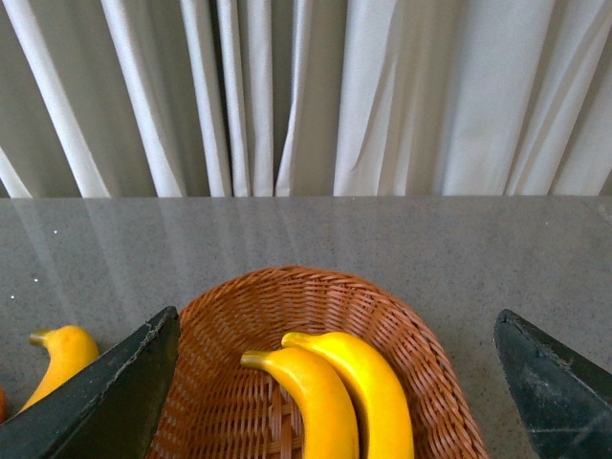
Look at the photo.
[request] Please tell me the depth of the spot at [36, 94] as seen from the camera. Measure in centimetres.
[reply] Approx. 58.3 cm
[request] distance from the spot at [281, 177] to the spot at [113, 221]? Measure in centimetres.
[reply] Approx. 26.9 cm
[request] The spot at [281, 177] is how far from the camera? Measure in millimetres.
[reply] Approx. 616 mm
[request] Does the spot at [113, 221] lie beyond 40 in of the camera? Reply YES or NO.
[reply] NO
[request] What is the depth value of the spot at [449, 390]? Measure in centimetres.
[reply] Approx. 26.4 cm
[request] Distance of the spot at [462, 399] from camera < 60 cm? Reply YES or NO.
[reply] YES
